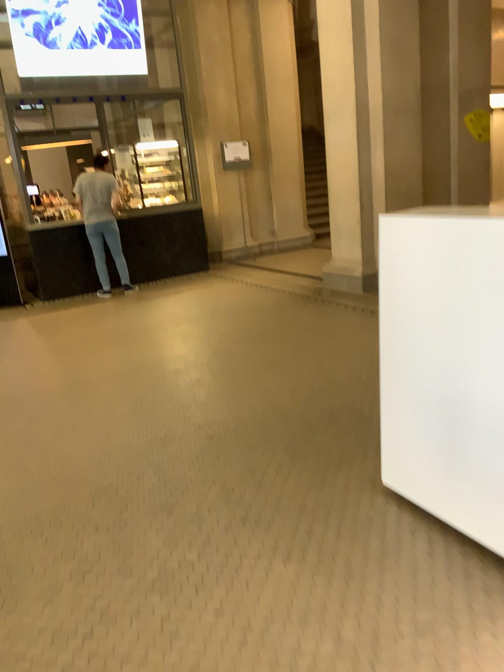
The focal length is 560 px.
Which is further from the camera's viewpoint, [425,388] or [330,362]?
[330,362]

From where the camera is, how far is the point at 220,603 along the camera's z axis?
6.14 ft

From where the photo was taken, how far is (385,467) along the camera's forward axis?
7.63ft

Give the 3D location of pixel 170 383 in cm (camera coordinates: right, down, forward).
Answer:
(-58, 34, 392)

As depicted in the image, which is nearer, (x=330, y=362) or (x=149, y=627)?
(x=149, y=627)

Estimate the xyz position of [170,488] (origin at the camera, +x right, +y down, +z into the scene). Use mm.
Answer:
(-382, 714, 2592)

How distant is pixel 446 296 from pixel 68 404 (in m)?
2.77

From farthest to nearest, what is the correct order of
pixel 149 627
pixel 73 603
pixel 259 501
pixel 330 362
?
pixel 330 362 → pixel 259 501 → pixel 73 603 → pixel 149 627

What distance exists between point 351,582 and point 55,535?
4.07 ft

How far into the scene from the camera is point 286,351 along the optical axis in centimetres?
430

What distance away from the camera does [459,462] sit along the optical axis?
1921mm

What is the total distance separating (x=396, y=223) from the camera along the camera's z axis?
1863 mm

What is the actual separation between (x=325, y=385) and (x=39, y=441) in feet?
5.79

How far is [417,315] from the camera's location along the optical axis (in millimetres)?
1890

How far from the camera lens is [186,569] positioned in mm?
2051

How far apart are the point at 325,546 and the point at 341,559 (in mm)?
91

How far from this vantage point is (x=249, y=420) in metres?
3.22

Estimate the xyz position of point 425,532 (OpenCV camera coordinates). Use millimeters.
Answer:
(645, 745, 2096)

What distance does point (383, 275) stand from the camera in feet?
6.52

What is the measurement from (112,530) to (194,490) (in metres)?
0.40

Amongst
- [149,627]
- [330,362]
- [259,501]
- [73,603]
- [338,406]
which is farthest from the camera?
[330,362]

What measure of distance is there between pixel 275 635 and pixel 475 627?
60cm
